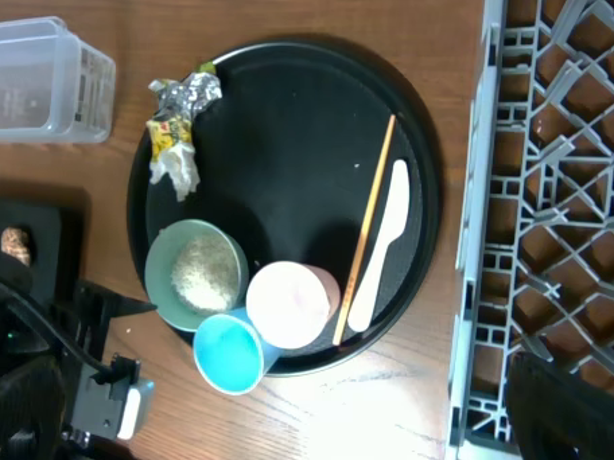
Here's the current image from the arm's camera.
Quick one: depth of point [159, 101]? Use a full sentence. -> The scene depth at point [159, 101] is 50.8cm.
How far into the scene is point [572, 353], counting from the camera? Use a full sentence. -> Point [572, 353] appears at a camera distance of 39.1cm.
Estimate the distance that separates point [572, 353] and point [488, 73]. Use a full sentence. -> A straight line from point [572, 353] to point [488, 73] would be 25.2cm long.
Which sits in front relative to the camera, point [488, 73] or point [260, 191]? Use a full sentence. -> Comparing how far point [488, 73] and point [260, 191] are from the camera, the nearer is point [488, 73].
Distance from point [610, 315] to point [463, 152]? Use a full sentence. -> The distance of point [463, 152] from point [610, 315] is about 18.8cm.
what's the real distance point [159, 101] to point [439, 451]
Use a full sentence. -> Point [439, 451] lies at a distance from point [159, 101] of about 48.3cm.
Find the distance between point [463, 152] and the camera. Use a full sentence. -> In this image, the depth of point [463, 152] is roughly 42.6cm.
